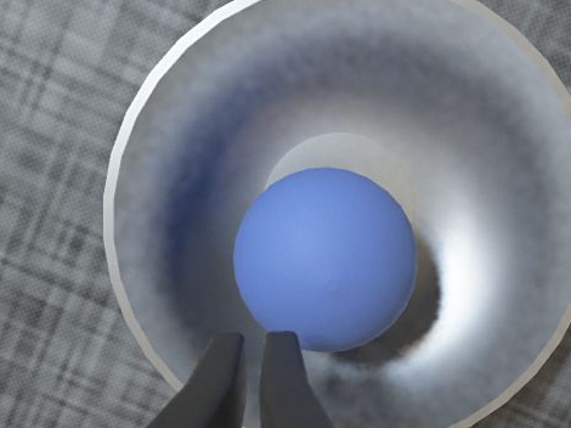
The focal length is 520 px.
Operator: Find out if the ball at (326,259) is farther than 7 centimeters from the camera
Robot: Yes
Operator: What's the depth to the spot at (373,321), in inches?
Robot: About 5.6 inches
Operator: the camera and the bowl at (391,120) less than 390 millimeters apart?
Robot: Yes
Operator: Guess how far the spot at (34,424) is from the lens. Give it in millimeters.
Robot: About 210 millimeters
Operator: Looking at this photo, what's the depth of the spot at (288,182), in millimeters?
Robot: About 151 millimeters
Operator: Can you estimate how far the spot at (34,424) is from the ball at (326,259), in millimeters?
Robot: About 151 millimeters
